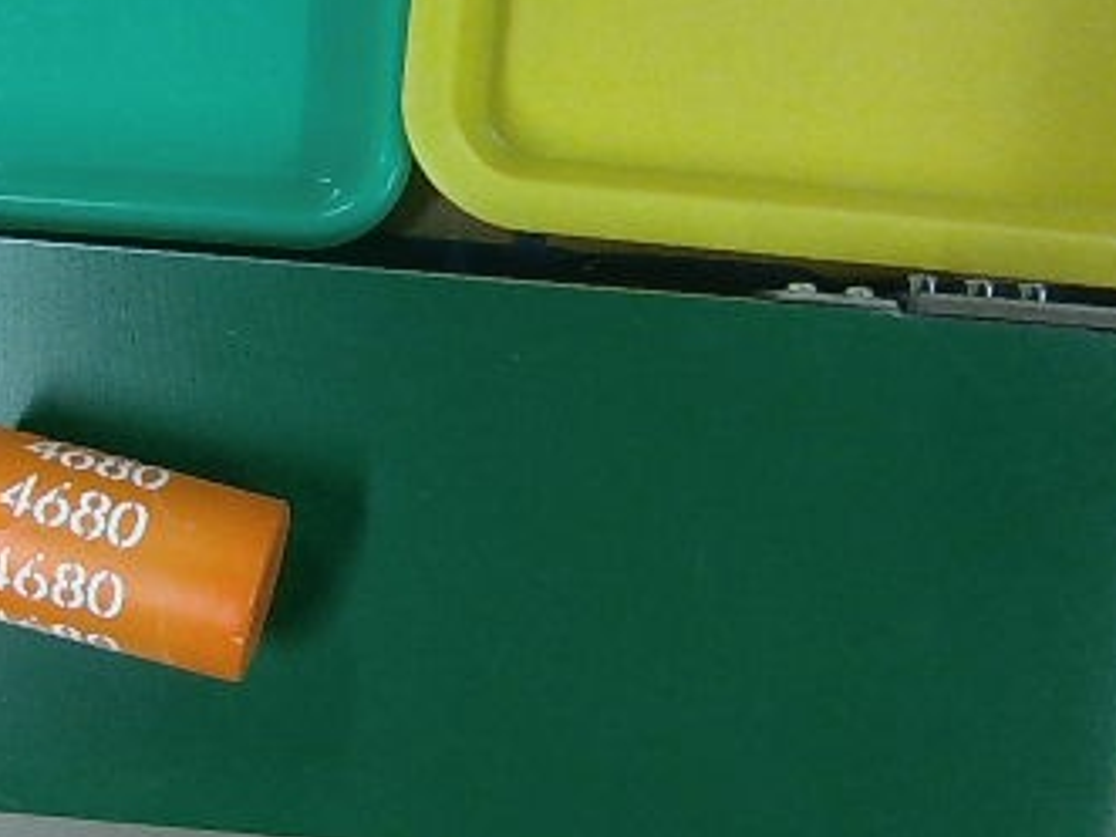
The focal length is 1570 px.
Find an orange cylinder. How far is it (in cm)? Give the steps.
Pixel: (55, 538)
Endpoints: (76, 638), (125, 459)
Size in the image = sqrt((125 - 76)^2 + (638 - 459)^2) = 186 px
Real size: about 4.6 cm
Distance = focal length * real size / size in the image = 1570 * 4.6 / 186 = 38.8 cm
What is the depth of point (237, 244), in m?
0.452
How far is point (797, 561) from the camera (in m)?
0.406
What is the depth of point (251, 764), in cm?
41.3
